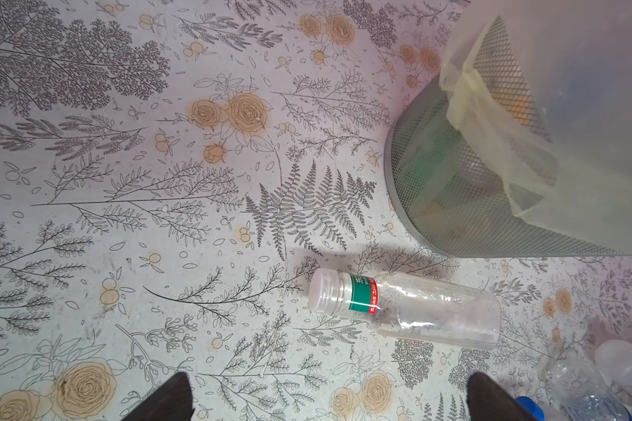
Input: How long is a straight line from the fingertips to the white-capped bottle @ 413,306?
1) 141.6 cm
2) 36.4 cm
3) 71.7 cm
4) 18.4 cm
Output: 4)
